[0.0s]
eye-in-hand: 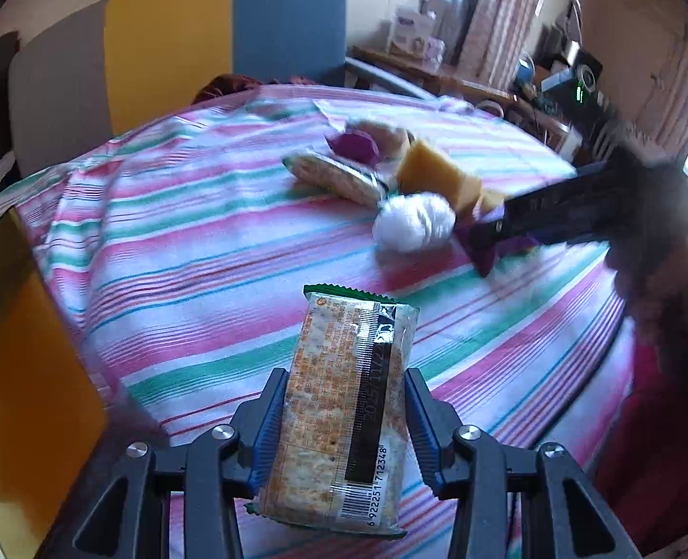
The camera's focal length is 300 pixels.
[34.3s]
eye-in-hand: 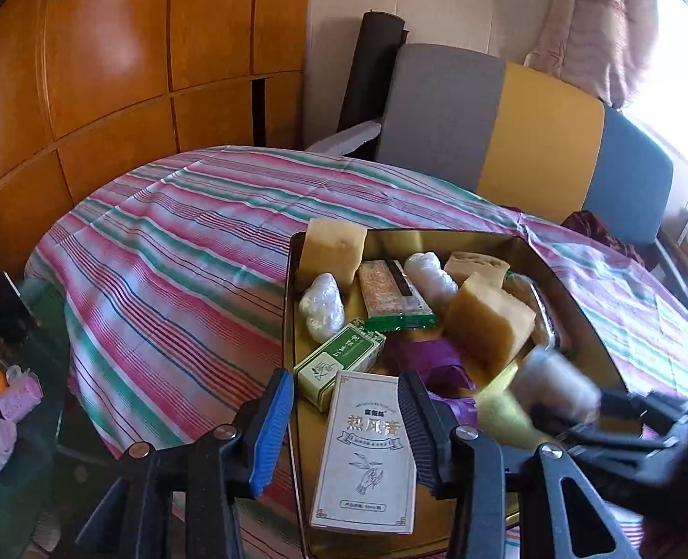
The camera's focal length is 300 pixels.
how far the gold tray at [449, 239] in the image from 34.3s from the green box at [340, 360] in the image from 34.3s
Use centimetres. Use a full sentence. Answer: Measured point to point, the gold tray at [449, 239] in the image from 34.3s and the green box at [340, 360] in the image from 34.3s are 19.2 cm apart.
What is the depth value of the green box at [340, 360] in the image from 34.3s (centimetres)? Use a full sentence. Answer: The green box at [340, 360] in the image from 34.3s sits 20.6 cm from the camera.
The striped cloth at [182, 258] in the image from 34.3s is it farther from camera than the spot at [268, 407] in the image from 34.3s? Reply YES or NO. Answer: YES
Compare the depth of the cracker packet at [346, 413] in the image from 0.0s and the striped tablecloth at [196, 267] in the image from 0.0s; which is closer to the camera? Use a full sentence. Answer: Measured from the camera, the closer of the cracker packet at [346, 413] in the image from 0.0s and the striped tablecloth at [196, 267] in the image from 0.0s is the cracker packet.
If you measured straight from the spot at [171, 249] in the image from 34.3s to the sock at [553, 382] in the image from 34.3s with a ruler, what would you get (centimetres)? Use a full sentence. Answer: The direct distance between the spot at [171, 249] in the image from 34.3s and the sock at [553, 382] in the image from 34.3s works out to 42.7 cm.
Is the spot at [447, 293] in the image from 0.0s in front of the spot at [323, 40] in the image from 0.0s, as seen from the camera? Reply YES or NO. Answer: YES
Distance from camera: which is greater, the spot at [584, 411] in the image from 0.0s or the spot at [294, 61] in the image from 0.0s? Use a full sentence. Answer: Between the spot at [584, 411] in the image from 0.0s and the spot at [294, 61] in the image from 0.0s, the greater distance from the camera belongs to the spot at [294, 61] in the image from 0.0s.
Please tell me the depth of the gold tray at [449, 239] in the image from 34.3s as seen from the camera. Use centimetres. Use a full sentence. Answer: The gold tray at [449, 239] in the image from 34.3s appears at a camera distance of 31.5 cm.
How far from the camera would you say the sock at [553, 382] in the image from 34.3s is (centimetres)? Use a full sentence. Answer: The sock at [553, 382] in the image from 34.3s has a depth from the camera of 14.8 cm.
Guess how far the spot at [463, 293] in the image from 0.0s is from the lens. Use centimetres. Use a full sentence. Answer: The z-distance from the camera to the spot at [463, 293] in the image from 0.0s is 20.4 cm.
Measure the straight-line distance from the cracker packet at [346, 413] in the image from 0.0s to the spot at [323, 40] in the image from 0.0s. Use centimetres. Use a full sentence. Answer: Going straight from the cracker packet at [346, 413] in the image from 0.0s to the spot at [323, 40] in the image from 0.0s covers 101.2 cm.
